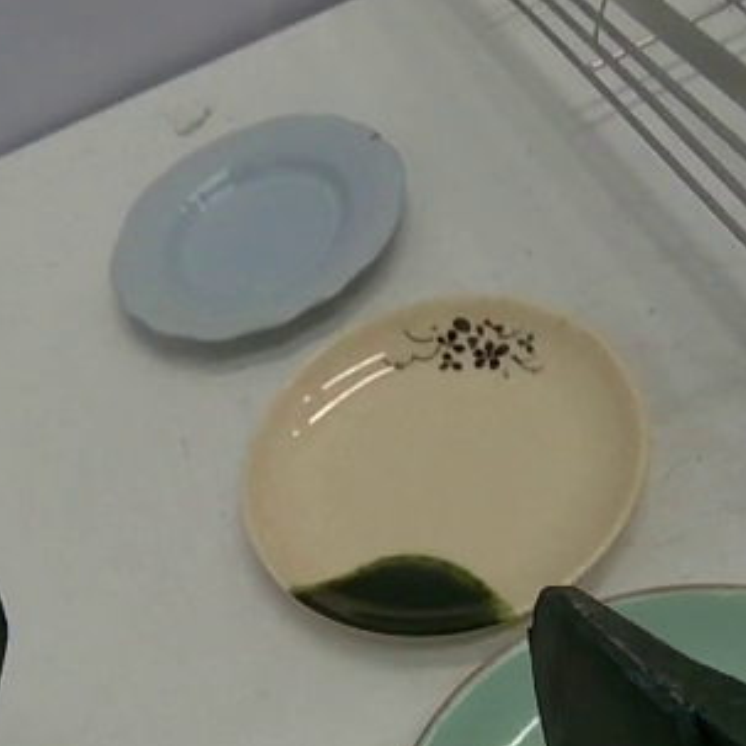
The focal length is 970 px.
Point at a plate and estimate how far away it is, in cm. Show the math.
Pixel: (444, 469)
Opposite edges: (247, 466), (643, 466)
Span in the image = 643 - 247 = 396 px
Physical span ≈ 15.0 cm
Depth = focal length * physical span / span in the image = 970 * 15.0 / 396 = 36.7 cm
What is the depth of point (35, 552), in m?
0.418
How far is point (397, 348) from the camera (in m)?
0.403
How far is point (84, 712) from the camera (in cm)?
36.5
